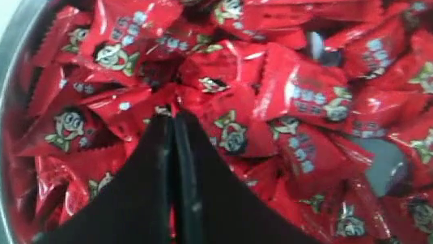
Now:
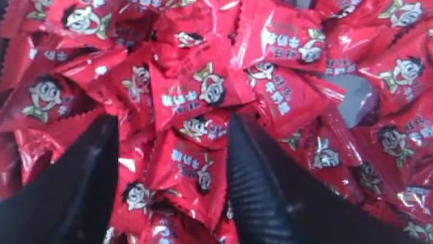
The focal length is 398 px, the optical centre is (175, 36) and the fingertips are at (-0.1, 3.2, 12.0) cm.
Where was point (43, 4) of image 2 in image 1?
[77, 38]
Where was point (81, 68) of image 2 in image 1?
[105, 102]
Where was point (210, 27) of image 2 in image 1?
[235, 75]
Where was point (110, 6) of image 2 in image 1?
[138, 45]
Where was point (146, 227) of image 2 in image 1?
out of view
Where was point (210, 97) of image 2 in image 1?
[230, 146]
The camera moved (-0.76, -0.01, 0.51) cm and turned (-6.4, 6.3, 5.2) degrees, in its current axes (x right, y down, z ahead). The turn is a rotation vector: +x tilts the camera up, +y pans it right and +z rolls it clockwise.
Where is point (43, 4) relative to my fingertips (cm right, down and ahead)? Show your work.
Match in image 1: (77, 38)
Lens distortion: small
Without the rotation = (77, 38) rotated by (6.4, -6.3, -5.2) degrees = (27, 4)
Shift in x = 27 - 43 = -16 px
Pixels from centre = 27 - 175 = -148 px
Depth = (focal length · move right - pixels from centre · move ahead) / shift = (398 · (-0.76) - (-148) · 0.51) / (-16) = (-302.48 - (-75.48)) / (-16) = -227 / (-16) = 14.2 cm
Right of the camera = (x - centre x) · depth / focal length = (43 - 175) · 14.2 / 398 = -4.7 cm
Down from the camera = (y - centre y) · depth / focal length = (4 - 36) · 14.2 / 398 = -1.1 cm
From the fingertips = (right, down, depth) - fingertips = (-4.7, -1.1, 14.2) - (-0.1, 3.2, 12.0) = (-4.6, -4.3, 2.2) cm
Between the fingers? no
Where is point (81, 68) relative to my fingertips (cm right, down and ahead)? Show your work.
Match in image 1: (105, 102)
Lens distortion: small
Without the rotation = (105, 102) rotated by (6.4, -6.3, -5.2) degrees = (64, 66)
Shift in x = 64 - 81 = -17 px
Pixels from centre = 64 - 175 = -111 px
Depth = (focal length · move right - pixels from centre · move ahead) / shift = (398 · (-0.76) - (-111) · 0.51) / (-17) = (-302.48 - (-56.61)) / (-17) = -245.87 / (-17) = 14.5 cm
Right of the camera = (x - centre x) · depth / focal length = (81 - 175) · 14.5 / 398 = -3.4 cm
Down from the camera = (y - centre y) · depth / focal length = (68 - 36) · 14.5 / 398 = 1.2 cm
From the fingertips = (right, down, depth) - fingertips = (-3.4, 1.2, 14.5) - (-0.1, 3.2, 12.0) = (-3.3, -2.0, 2.5) cm
Between the fingers? no
